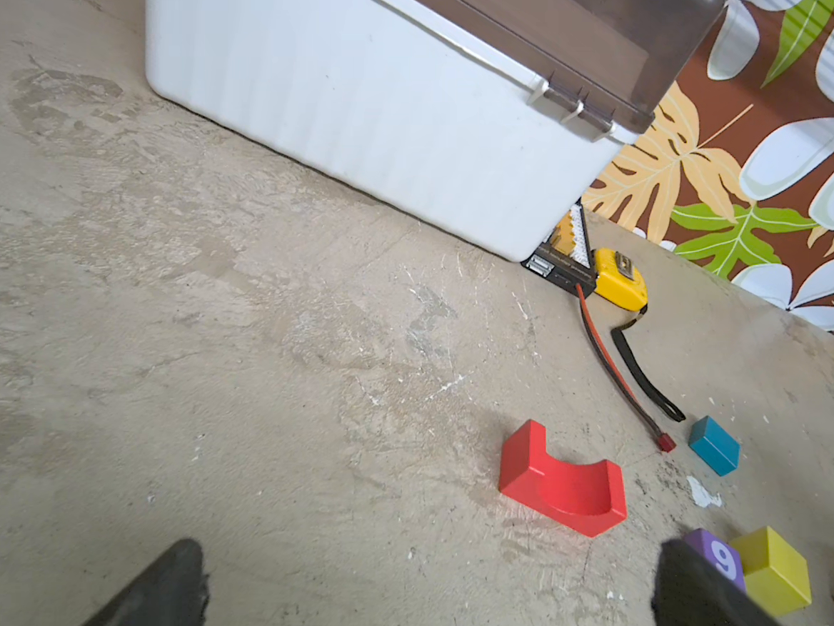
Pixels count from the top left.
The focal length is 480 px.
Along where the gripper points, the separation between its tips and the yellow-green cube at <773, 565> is 118 mm.
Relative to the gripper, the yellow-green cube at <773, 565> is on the right.
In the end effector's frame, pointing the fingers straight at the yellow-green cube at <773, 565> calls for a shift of 200 mm right and 165 mm down.
